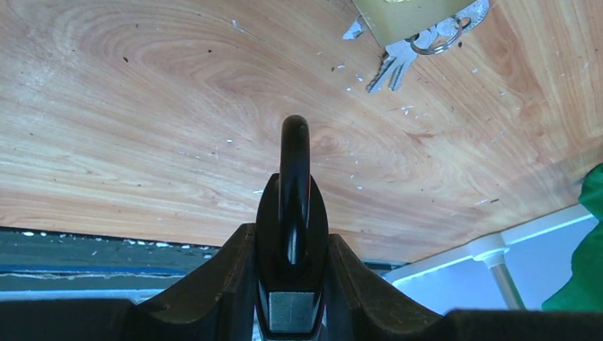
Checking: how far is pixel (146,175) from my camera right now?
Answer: The depth is 21.6 cm.
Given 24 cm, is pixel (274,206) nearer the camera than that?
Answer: yep
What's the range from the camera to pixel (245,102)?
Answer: Roughly 18.0 cm.
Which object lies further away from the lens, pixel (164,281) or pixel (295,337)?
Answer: The farther one is pixel (164,281).
